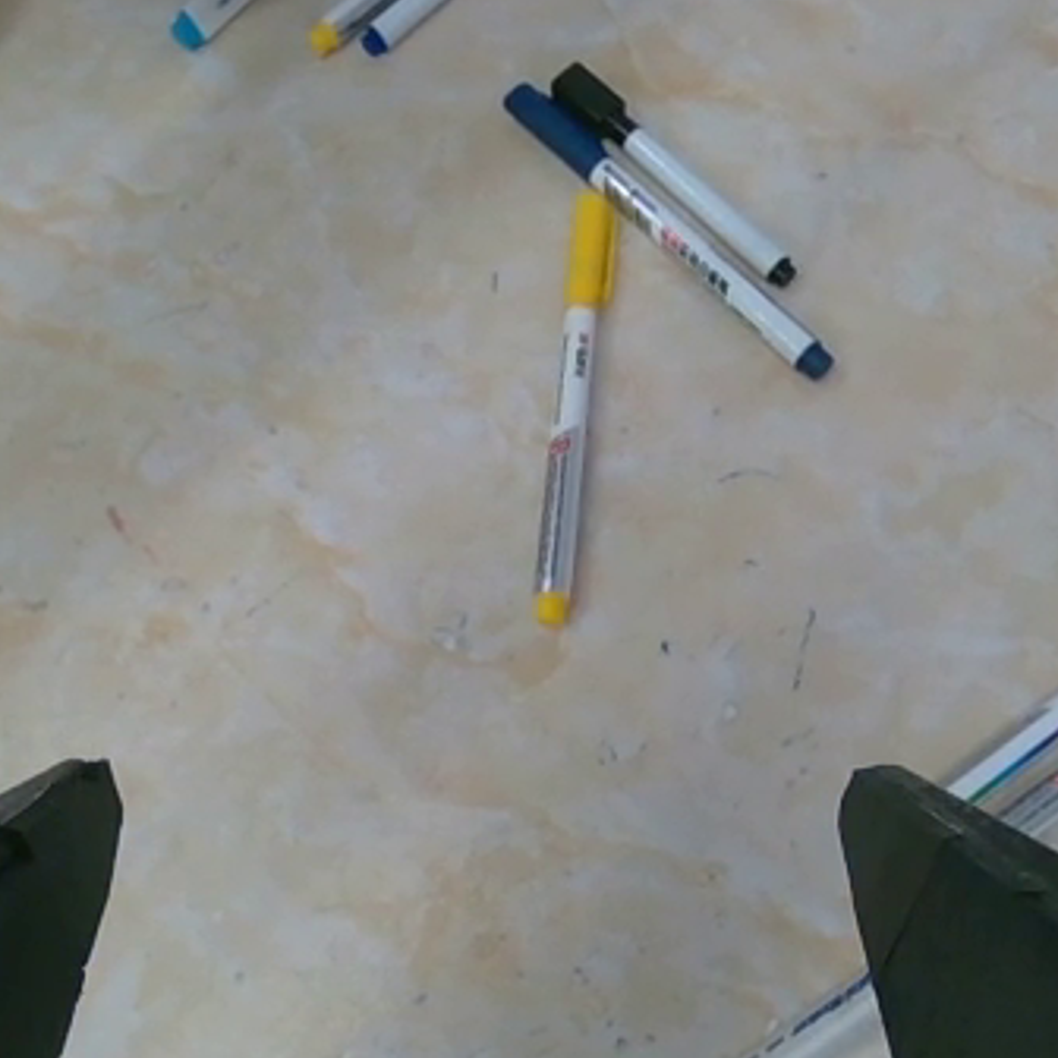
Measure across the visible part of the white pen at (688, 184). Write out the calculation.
Actual span ~ 10.2 cm
Edges: (562, 77), (795, 274)
Span in pixels = sqrt((795 - 562)**2 + (274 - 77)**2) = 305 px
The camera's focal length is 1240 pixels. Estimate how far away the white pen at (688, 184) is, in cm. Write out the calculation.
Distance = focal length * actual span / span in pixels = 1240 * 10.2 / 305 = 41.5 cm
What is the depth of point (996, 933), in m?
0.11
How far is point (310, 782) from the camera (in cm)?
35.3
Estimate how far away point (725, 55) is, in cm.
41.4
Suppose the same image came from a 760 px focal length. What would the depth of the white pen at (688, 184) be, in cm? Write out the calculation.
Distance = focal length * actual span / span in pixels = 760 * 10.2 / 305 = 25.4 cm
